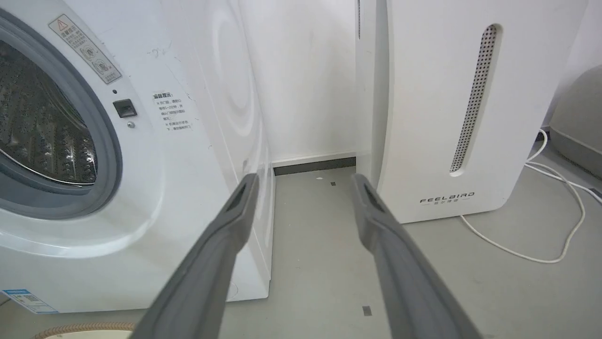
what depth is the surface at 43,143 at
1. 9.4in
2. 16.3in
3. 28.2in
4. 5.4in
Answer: 2. 16.3in
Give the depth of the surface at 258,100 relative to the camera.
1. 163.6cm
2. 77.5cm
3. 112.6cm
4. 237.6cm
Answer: 2. 77.5cm
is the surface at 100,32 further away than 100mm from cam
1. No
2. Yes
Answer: 2. Yes
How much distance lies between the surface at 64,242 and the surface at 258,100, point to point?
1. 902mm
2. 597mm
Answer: 2. 597mm
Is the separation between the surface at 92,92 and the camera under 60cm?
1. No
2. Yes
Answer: 2. Yes
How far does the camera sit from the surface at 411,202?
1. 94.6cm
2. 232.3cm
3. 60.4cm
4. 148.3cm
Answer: 3. 60.4cm
